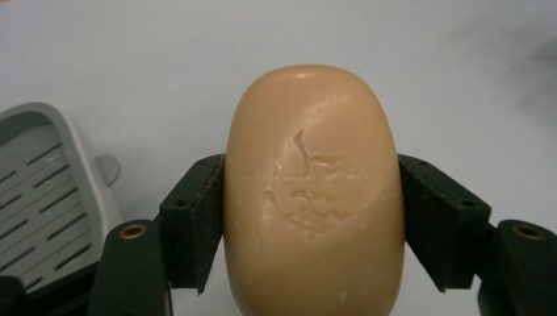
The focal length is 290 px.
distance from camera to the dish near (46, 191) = 15 centimetres
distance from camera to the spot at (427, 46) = 29 centimetres
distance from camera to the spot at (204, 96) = 24 centimetres
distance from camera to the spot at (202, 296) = 16 centimetres
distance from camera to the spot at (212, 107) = 23 centimetres
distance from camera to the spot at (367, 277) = 7 centimetres
